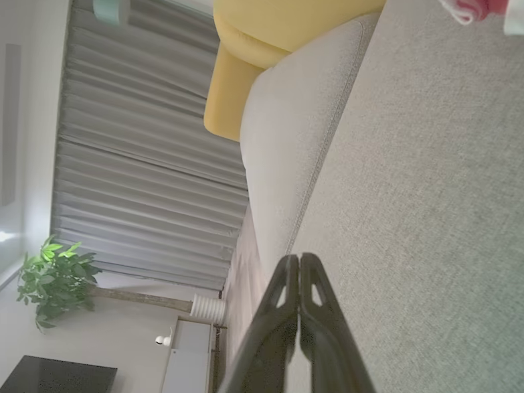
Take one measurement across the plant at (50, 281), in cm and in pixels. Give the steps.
Physical span ≈ 71.4 cm
Edges: (19, 295), (91, 265)
Span in pixels = √((91 − 19)² + (295 − 265)²) = 78 px
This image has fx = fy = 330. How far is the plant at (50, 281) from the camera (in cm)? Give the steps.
Distance from the camera = focal length × physical span / span in pixels = 330 × 71.4 / 78 = 302.1 cm
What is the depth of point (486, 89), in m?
0.168
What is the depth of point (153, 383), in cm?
280.7
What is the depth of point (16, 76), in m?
2.859
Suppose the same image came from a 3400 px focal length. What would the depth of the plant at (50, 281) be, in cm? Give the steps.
Distance from the camera = focal length × physical span / span in pixels = 3400 × 71.4 / 78 = 3112.3 cm
